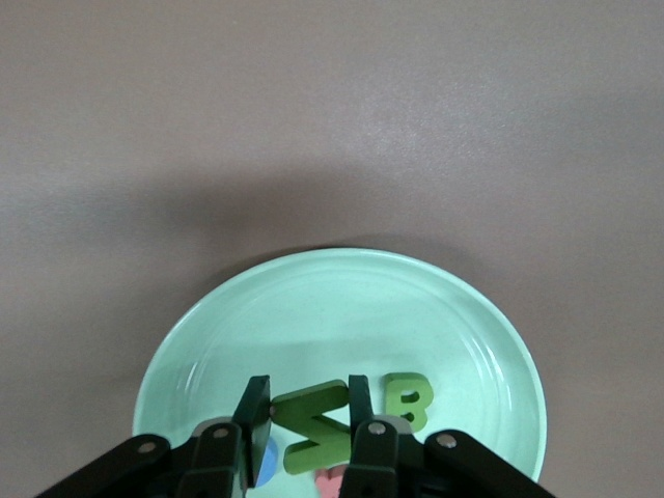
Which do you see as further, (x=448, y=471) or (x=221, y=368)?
(x=221, y=368)

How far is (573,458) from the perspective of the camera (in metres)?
0.223

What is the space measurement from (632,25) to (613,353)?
0.526 feet

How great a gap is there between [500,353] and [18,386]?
246mm

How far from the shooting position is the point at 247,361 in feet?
0.668

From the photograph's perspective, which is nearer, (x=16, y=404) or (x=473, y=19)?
(x=473, y=19)

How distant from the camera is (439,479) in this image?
10.2cm

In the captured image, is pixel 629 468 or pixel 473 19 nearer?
pixel 473 19

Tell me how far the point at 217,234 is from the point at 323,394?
92mm

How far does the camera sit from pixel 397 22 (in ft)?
0.585

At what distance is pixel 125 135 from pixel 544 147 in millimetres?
197

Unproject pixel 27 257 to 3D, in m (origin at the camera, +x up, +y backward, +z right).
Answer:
(-0.003, -0.194, -0.150)

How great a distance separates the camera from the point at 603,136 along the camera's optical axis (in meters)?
0.190

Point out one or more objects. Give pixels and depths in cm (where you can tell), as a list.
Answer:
- red letter (332, 482): 21.5 cm
- mint green plate (342, 301): 19.8 cm
- blue letter (267, 463)

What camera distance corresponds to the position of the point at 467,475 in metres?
0.094

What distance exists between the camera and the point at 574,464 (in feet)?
0.736

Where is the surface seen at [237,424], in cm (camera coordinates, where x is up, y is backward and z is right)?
(-5.2, -12.0, -2.9)

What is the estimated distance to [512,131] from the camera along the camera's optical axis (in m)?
0.189
